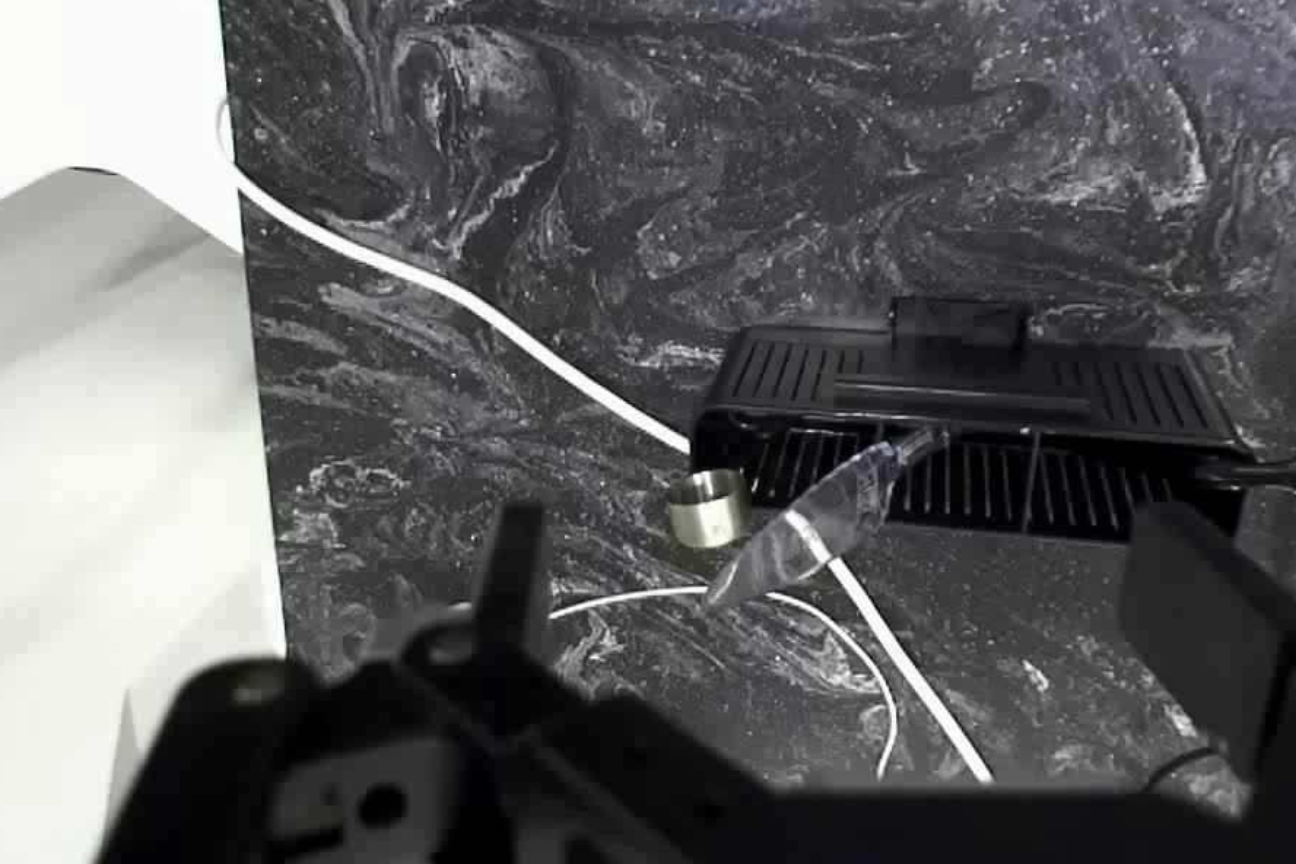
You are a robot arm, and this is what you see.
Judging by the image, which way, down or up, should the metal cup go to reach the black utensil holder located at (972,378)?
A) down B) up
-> B
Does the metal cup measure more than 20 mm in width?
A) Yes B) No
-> A
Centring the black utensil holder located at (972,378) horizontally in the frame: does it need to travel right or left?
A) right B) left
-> B
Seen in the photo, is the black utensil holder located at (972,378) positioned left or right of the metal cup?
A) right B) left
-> A
